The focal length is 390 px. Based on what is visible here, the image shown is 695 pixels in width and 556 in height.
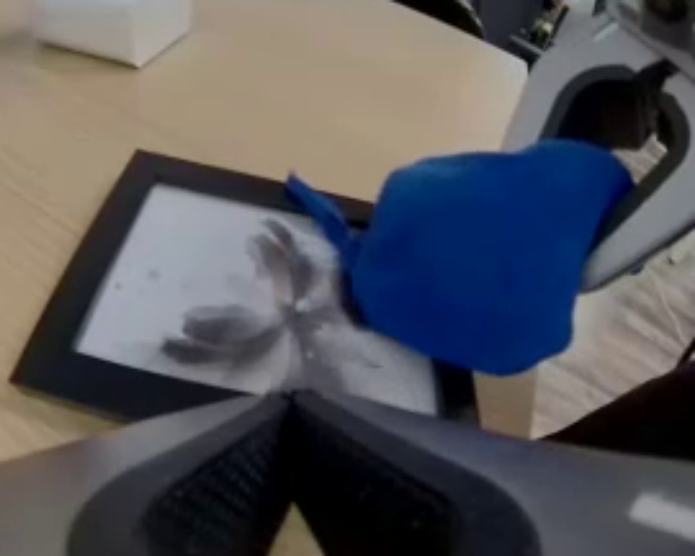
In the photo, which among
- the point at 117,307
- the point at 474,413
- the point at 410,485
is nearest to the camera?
the point at 410,485

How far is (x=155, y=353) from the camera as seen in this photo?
0.380 ft

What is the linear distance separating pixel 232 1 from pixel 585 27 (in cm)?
36.6

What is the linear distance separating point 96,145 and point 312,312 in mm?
143

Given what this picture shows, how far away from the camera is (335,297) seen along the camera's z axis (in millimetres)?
155

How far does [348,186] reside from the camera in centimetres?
21.0

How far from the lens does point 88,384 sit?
0.335ft

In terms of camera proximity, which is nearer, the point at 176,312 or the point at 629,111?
the point at 176,312

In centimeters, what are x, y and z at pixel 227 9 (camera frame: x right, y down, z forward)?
(-11.8, -28.1, 33.1)

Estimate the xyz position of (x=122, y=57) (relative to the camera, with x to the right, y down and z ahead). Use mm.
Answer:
(-150, -147, 205)

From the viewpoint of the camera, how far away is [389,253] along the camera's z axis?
0.478ft

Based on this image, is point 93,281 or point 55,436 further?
point 93,281

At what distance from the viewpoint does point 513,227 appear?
12.6 cm

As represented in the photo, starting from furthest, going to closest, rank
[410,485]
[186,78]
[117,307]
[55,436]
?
[186,78] → [117,307] → [55,436] → [410,485]

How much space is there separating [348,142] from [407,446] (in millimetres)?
196

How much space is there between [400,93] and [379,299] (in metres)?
0.23

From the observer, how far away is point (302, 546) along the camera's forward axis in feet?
0.36

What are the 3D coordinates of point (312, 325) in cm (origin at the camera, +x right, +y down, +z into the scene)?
(-1.3, 1.8, 14.4)

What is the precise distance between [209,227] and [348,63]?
25.0 centimetres

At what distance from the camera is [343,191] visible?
0.21m

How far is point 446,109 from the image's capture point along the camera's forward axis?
31.5 cm

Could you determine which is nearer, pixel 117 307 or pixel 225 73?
pixel 117 307

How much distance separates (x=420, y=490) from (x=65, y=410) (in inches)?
4.11
